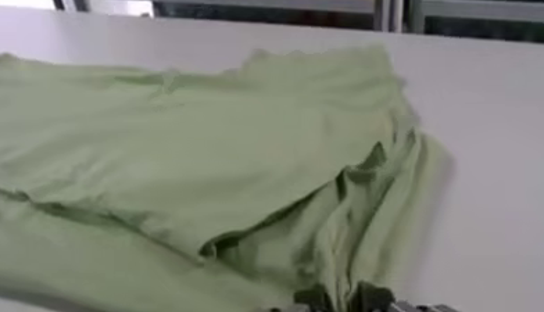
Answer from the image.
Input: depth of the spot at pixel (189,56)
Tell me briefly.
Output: The spot at pixel (189,56) sits about 635 mm away.
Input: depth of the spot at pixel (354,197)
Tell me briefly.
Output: The spot at pixel (354,197) sits about 307 mm away.
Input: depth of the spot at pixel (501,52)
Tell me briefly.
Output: The spot at pixel (501,52) sits about 559 mm away.
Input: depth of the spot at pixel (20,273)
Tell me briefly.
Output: The spot at pixel (20,273) sits about 287 mm away.
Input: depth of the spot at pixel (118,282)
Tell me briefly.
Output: The spot at pixel (118,282) sits about 270 mm away.
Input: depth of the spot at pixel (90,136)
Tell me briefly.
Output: The spot at pixel (90,136) sits about 432 mm away.
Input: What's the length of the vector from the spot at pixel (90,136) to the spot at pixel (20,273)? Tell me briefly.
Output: My estimate is 169 mm.
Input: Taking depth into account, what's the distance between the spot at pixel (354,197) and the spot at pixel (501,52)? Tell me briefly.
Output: Approximately 379 mm.
